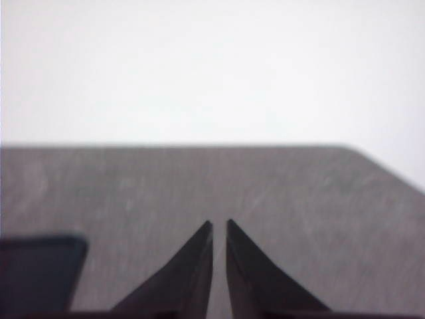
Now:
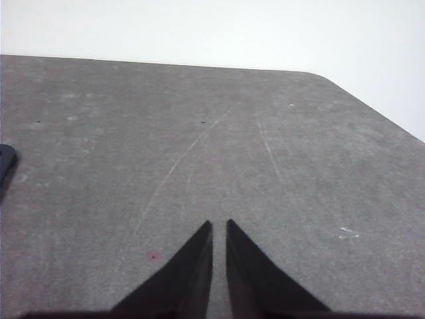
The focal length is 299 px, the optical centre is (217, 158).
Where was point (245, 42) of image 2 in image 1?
[277, 124]
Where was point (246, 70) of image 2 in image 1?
[280, 147]
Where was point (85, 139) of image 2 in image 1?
[142, 225]
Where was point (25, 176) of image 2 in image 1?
[94, 263]
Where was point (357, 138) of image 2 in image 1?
[395, 216]
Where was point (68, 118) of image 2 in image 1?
[126, 205]
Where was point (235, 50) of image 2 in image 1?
[269, 131]
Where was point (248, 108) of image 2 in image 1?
[283, 187]
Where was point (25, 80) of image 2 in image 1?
[91, 169]
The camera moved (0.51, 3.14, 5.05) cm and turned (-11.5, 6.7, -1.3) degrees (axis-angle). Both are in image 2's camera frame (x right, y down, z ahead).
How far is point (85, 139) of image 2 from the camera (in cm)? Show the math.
Same point in image 1: (142, 225)
Lens distortion: small
Without the rotation = (142, 225) rotated by (11.5, -6.7, 1.3) degrees = (105, 163)
Parallax in y = 163 - 139 = 24 px
Pixels from centre = 163 - 158 = 5 px
Depth = (focal length * move down - pixels from centre * move ahead) / parallax = (299 * 3.14 - 5 * 5.05) / 24 = (938.86 - 25.25) / 24 = 913.61 / 24 = 38.1 cm
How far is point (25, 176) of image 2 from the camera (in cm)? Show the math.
Same point in image 1: (94, 263)
Lens distortion: small
Without the rotation = (94, 263) rotated by (11.5, -6.7, 1.3) degrees = (56, 200)
Parallax in x = 56 - 25 = 31 px
Pixels from centre = 56 - 217 = -161 px
Depth = (focal length * move right - pixels from centre * move ahead) / parallax = (299 * 0.51 - (-161) * 5.05) / 31 = (152.49 - (-813.05)) / 31 = 965.54 / 31 = 31.1 cm
